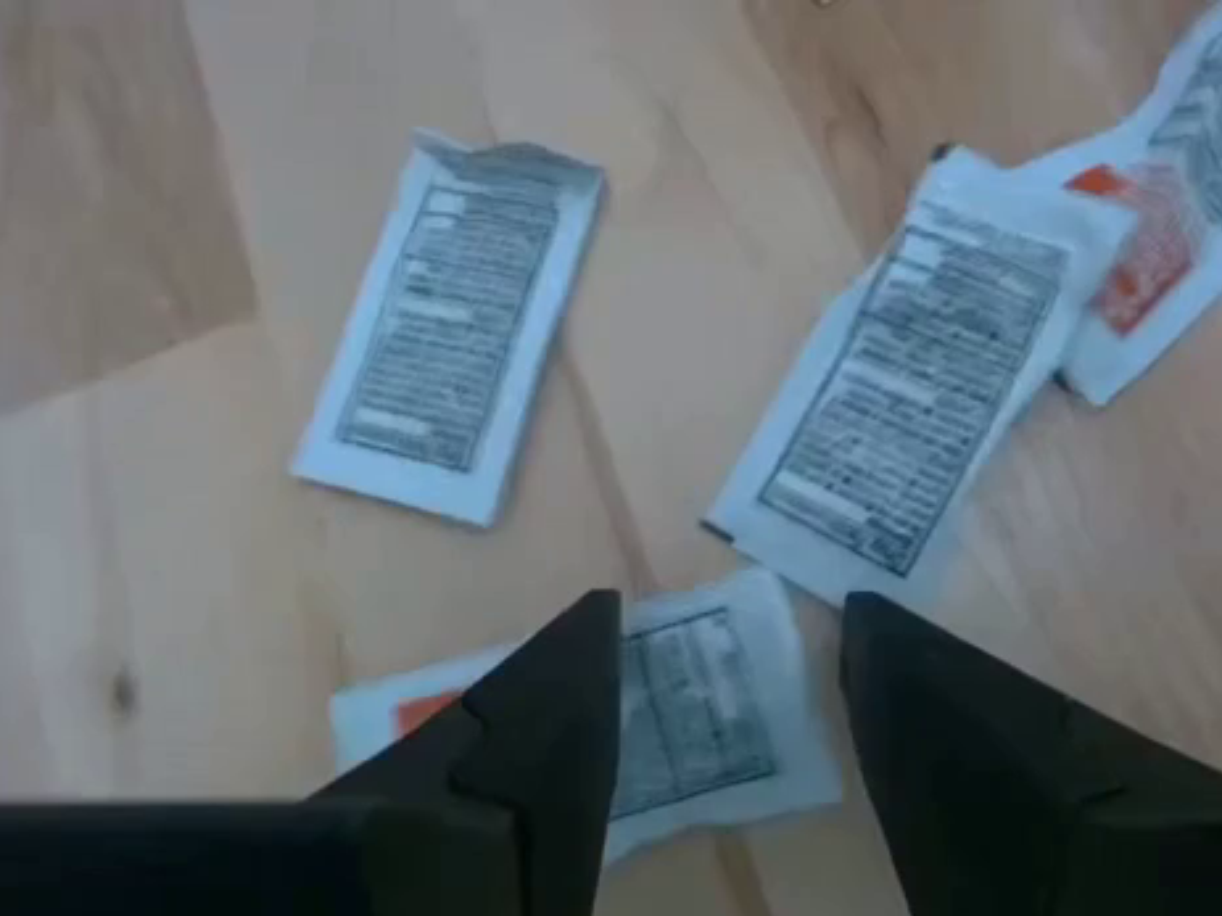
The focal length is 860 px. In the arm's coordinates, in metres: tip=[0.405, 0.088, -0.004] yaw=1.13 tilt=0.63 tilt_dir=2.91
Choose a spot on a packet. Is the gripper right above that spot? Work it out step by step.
Packet: at (706, 714)
Spot straight below the gripper: (741, 625)
Gap right in the picture ≈ -0.005 m
Gap up in the picture ≈ -0.011 m
Picture right, in the arm's axes = (cos(yaw), sin(yaw)) = (cos(1.13), sin(1.13)) = (0.427, 0.904)
Picture up, in the arm's axes = (-sin(yaw), cos(yaw)) = (-0.904, 0.427)
Move = gap right × picture right + gap up × picture up = -0.005 × (0.427, 0.904) + (-0.011) × (-0.904, 0.427) = (0.008, -0.009) m
New position = tip + move = (0.405, 0.088) + (0.008, -0.009) = (0.413, 0.079) m
Length of the move = √(0.008² + (-0.009)²) = 0.012 m
Lined up (within 0.02 m)? 0.012 < 0.02, so yes
